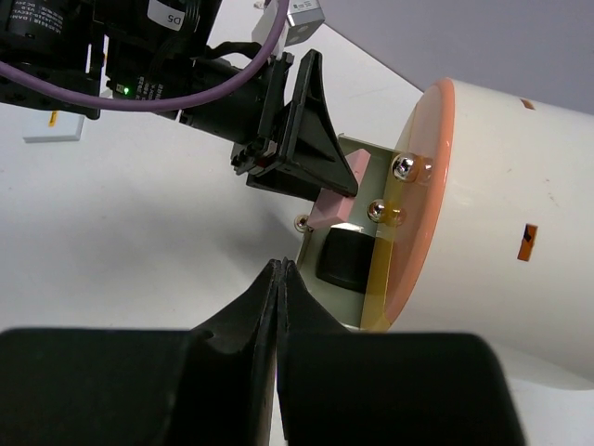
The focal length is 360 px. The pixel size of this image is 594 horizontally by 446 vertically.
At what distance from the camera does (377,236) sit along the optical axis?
35.7cm

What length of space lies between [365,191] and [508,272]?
238 mm

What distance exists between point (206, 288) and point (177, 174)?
174 millimetres

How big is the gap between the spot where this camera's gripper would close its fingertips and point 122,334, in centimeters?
11.6

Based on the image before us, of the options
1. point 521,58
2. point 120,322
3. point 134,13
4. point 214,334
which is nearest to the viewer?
point 214,334

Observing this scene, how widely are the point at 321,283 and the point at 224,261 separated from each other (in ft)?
0.432

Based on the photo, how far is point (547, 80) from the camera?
0.453 m

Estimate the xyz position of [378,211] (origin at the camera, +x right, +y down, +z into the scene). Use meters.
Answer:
(0.075, -0.016, 0.336)

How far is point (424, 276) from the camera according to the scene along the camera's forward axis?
223 millimetres

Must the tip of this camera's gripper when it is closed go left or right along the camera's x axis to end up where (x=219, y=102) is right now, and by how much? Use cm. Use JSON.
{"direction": "left", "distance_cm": 5.2}

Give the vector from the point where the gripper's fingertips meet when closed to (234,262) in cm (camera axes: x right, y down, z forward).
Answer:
(-7.3, 2.6, 30.8)

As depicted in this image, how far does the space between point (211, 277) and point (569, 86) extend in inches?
19.54

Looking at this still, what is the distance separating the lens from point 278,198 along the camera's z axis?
0.498 metres

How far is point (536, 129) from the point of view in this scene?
24.0 cm

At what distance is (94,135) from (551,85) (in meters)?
0.628

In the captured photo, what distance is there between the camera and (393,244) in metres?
0.282

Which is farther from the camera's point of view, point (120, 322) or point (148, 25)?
point (120, 322)

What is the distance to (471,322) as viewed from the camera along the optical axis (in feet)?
0.767

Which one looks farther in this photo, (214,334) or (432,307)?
(432,307)

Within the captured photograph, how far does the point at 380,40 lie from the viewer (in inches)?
23.73

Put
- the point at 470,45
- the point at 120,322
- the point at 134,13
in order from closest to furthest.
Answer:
1. the point at 134,13
2. the point at 120,322
3. the point at 470,45

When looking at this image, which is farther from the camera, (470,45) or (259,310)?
(470,45)

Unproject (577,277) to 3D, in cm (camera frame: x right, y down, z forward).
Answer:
(16.6, 2.9, 21.3)

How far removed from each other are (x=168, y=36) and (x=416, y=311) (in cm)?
23.6

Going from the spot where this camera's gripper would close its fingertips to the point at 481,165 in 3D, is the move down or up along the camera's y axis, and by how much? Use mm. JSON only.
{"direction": "up", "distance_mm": 55}

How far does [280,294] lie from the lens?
0.107 metres

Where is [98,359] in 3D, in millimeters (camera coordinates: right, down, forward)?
(-18, 12, 32)
